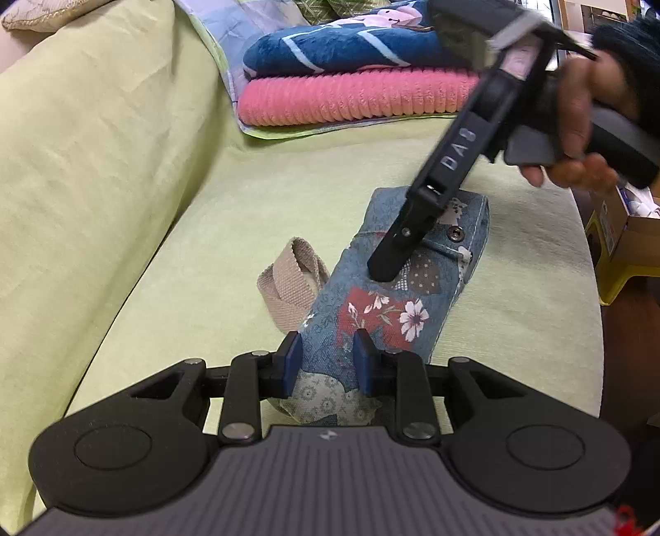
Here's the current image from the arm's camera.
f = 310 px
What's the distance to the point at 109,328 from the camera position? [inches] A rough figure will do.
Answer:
15 inches
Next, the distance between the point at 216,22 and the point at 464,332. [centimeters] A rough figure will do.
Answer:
68 centimeters
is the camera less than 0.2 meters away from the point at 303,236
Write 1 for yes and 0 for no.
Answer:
0
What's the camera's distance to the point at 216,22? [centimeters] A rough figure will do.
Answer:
44 centimeters
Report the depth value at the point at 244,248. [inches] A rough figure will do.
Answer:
15 inches
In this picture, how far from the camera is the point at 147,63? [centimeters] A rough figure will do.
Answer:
36 centimeters
